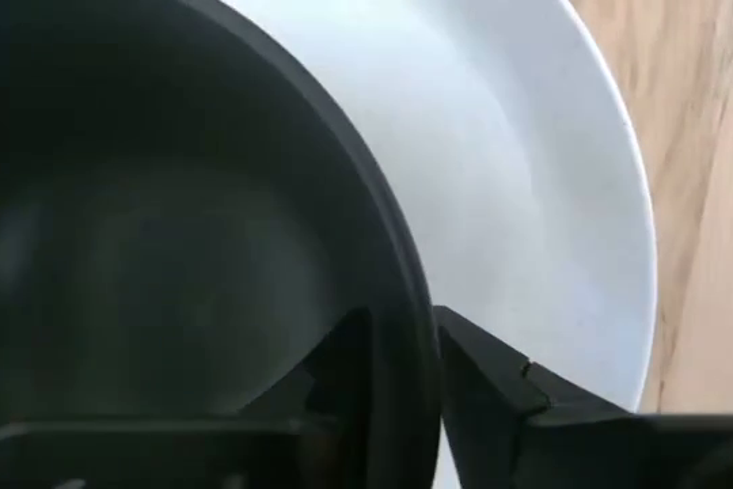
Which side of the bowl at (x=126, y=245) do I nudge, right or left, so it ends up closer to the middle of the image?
left
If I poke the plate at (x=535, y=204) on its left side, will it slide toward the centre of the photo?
no
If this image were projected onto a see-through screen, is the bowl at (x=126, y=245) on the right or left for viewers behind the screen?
right
